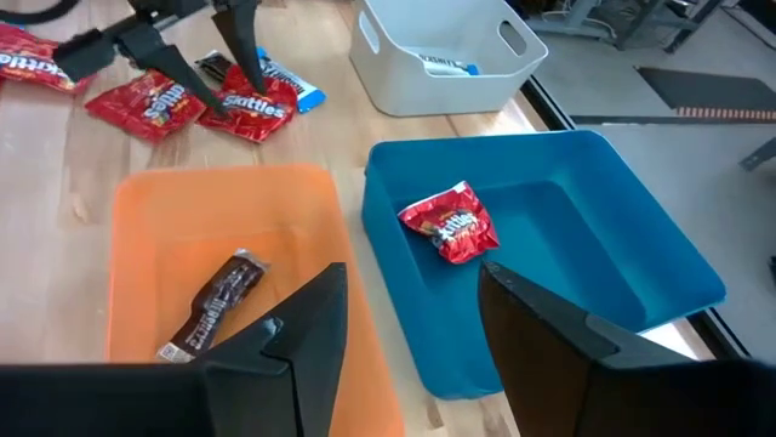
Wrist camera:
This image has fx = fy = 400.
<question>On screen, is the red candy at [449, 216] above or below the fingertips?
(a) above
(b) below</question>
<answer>(a) above</answer>
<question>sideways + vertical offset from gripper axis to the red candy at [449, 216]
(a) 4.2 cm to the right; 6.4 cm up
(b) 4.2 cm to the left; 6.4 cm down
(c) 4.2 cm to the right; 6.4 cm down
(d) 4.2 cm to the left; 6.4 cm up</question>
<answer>(c) 4.2 cm to the right; 6.4 cm down</answer>
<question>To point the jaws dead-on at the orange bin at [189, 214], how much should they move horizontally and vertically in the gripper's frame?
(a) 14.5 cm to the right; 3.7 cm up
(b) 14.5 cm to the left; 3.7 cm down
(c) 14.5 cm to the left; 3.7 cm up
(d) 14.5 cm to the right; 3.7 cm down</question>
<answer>(b) 14.5 cm to the left; 3.7 cm down</answer>
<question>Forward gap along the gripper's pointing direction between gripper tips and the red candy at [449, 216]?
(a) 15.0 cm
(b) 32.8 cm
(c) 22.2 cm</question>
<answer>(c) 22.2 cm</answer>
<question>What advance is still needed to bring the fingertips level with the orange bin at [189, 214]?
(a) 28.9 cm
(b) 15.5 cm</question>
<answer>(b) 15.5 cm</answer>
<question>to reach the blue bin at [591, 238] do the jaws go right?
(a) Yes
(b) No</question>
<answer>(a) Yes</answer>
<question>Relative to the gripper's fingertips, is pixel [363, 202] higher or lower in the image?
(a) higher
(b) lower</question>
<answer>(a) higher</answer>
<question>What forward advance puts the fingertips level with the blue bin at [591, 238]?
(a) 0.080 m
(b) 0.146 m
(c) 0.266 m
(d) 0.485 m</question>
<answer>(c) 0.266 m</answer>
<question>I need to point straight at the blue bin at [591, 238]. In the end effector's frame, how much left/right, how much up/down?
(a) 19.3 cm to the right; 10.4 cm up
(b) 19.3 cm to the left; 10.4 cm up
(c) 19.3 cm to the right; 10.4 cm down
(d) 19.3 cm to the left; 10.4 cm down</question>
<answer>(c) 19.3 cm to the right; 10.4 cm down</answer>
